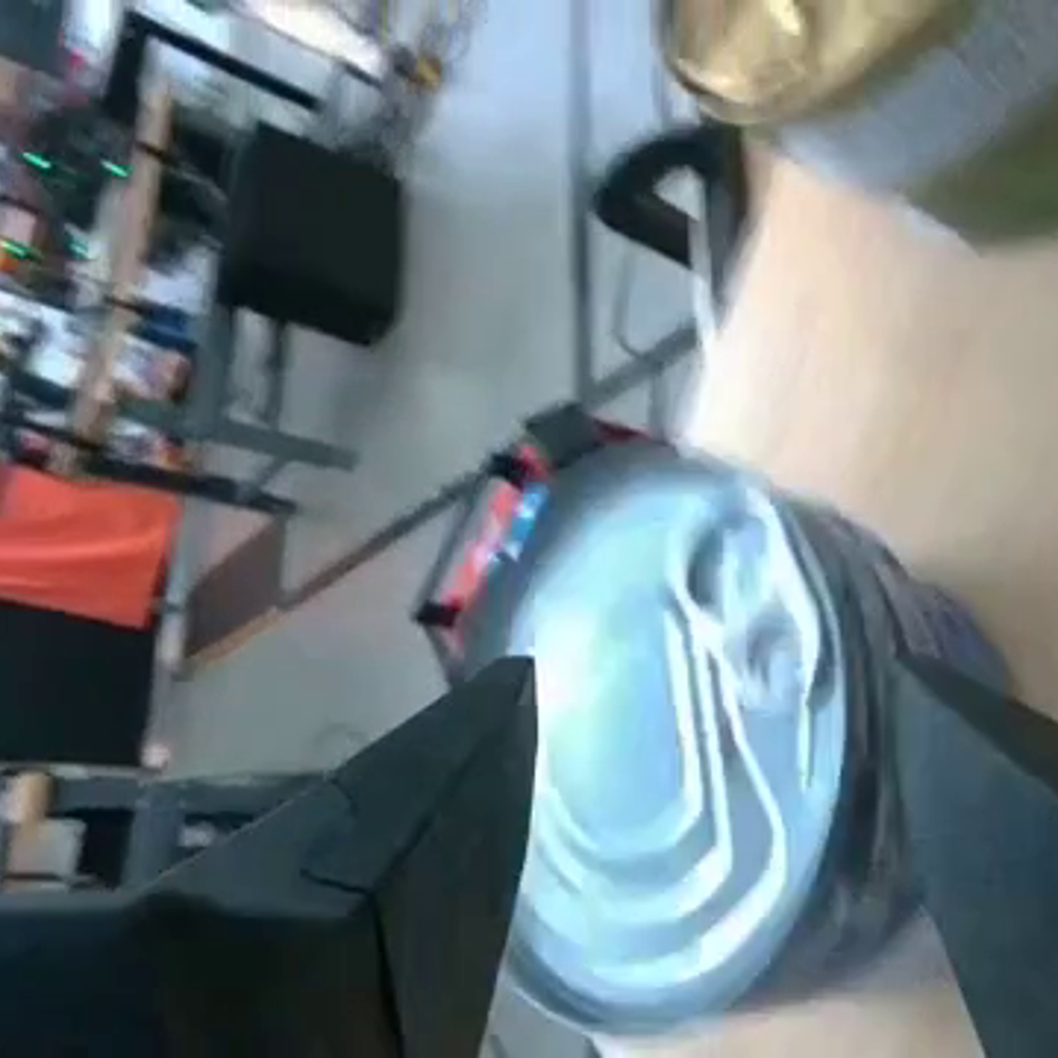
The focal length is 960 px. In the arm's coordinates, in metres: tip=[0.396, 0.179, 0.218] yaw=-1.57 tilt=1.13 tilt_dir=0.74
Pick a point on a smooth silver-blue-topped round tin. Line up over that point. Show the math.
Smooth silver-blue-topped round tin: at (700, 747)
Going straight down, the gripper lands at: (809, 716)
Error right in the picture ≈ -0.017 m
Error up in the picture ≈ -0.002 m
Picture right, in the arm's axes = (cos(yaw), sin(yaw)) = (cos(-1.57), sin(-1.57)) = (0.001, -1.000)
Picture up, in the arm's axes = (-sin(yaw), cos(yaw)) = (1.000, 0.001)
Move = error right × picture right + error up × picture up = -0.017 × (0.001, -1.000) + (-0.002) × (1.000, 0.001) = (-0.002, 0.017) m
Goal = tip + move = (0.396, 0.179) + (-0.002, 0.017) = (0.394, 0.196) m
Distance to move = √((-0.002)² + 0.017²) = 0.017 m
Lined up before the move (within 0.02 m)? 0.017 < 0.02, so yes
